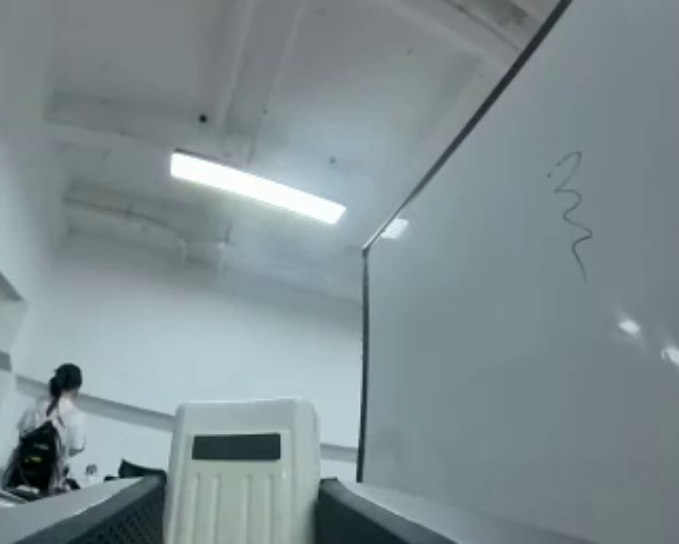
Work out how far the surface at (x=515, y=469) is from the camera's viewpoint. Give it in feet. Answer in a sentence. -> From the viewpoint of this photo, the surface at (x=515, y=469) is 0.9 ft away.
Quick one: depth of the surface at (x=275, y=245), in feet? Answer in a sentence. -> Seen from the camera, the surface at (x=275, y=245) lies at a depth of 10.2 ft.
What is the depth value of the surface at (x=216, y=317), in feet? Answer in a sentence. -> The estimated depth of the surface at (x=216, y=317) from the camera is 9.1 ft.
